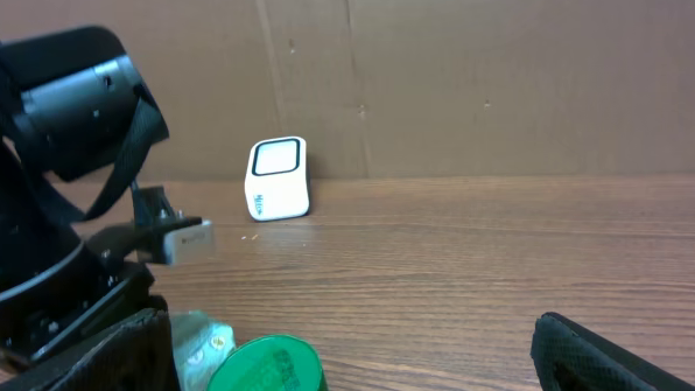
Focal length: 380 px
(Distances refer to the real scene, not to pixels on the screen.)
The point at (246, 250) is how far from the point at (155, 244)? about 0.245 m
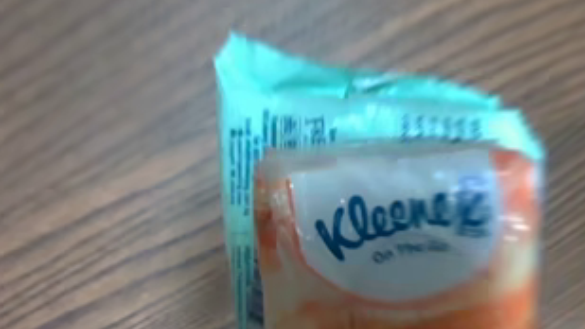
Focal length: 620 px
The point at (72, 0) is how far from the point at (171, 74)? about 0.047 m
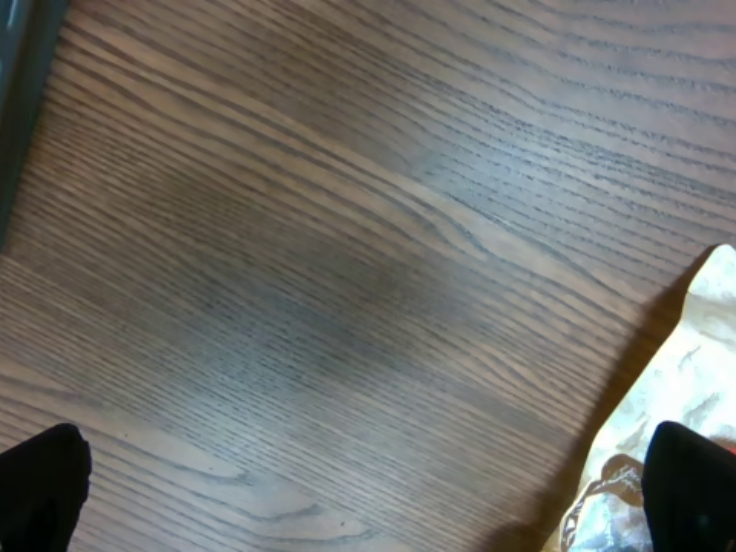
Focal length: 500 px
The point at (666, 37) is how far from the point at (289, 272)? about 0.174 m
